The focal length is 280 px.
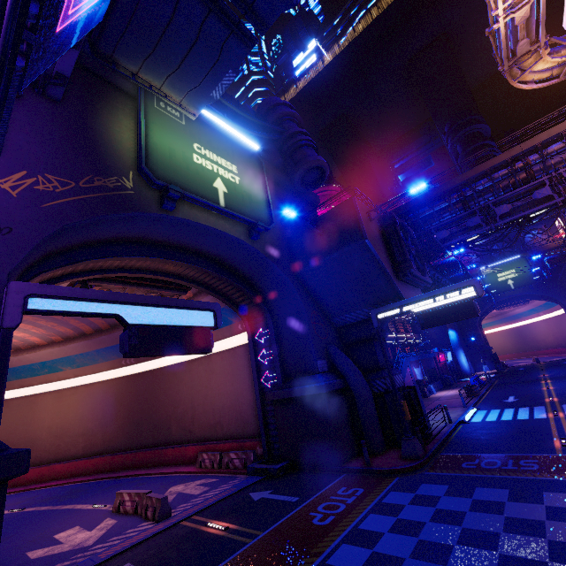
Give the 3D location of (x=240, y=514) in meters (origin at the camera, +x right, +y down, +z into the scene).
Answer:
(-1.69, 9.14, 11.18)

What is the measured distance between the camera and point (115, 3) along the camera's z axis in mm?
8328

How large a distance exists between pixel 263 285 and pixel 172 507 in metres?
12.1

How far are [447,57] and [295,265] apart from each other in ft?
243

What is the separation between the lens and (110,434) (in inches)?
996

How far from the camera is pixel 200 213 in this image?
44.4 ft

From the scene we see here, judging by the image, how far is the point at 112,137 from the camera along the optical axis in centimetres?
1137

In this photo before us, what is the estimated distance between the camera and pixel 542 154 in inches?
889

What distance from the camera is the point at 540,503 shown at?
26.8ft

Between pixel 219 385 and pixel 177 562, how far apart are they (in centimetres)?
1334

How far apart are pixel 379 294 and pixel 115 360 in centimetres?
2452

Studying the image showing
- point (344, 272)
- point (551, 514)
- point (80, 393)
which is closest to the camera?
point (551, 514)

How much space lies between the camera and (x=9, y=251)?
302 inches

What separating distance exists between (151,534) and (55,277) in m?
11.0

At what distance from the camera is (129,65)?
10000mm

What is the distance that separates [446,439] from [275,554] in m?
12.0

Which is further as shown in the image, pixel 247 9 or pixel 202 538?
pixel 202 538

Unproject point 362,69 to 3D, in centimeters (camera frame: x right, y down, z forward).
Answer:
(1877, -5066, 6712)

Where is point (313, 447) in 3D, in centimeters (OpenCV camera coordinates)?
(163, 881, 1511)

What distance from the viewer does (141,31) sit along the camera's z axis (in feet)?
30.0

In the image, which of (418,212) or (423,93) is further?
(423,93)

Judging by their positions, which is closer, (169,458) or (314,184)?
(314,184)

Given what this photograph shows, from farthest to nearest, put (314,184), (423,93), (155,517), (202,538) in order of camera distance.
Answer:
1. (423,93)
2. (314,184)
3. (155,517)
4. (202,538)
